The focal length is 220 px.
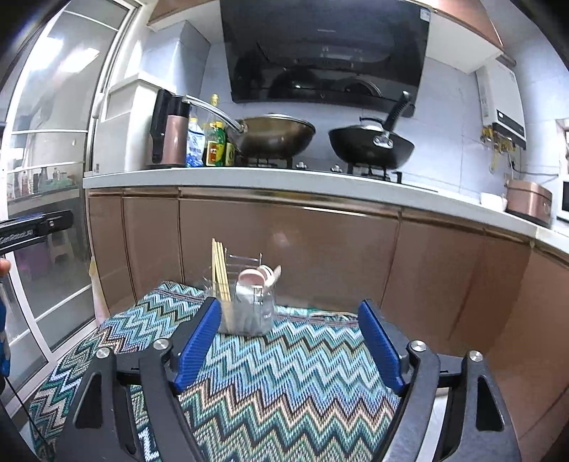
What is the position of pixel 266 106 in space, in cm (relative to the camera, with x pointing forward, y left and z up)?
(94.3, 11.1, 68.2)

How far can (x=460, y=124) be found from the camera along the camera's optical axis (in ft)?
2.58

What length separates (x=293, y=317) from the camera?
0.51m

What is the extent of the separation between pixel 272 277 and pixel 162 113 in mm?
576

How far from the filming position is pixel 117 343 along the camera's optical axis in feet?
1.01

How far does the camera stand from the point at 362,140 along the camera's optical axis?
59.5cm

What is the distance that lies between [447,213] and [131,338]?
77.1 centimetres

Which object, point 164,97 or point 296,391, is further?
point 164,97

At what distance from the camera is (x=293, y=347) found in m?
0.41

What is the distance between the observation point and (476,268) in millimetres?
459

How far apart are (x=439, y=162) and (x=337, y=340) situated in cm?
101.8

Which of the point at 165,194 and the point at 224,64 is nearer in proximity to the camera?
the point at 165,194

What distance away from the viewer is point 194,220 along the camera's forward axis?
53.9 centimetres

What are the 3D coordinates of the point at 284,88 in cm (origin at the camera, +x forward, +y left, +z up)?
(83.6, 2.2, 71.7)

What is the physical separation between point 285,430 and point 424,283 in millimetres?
483

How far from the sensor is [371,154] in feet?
2.04

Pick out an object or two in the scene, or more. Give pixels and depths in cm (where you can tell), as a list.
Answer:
- clear utensil holder [249, 313]
- white counter [249, 178]: 48.0 cm
- zigzag-patterned cloth [285, 373]: 33.9 cm
- kettle [171, 139]: 55.9 cm

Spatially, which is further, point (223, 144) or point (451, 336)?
point (223, 144)
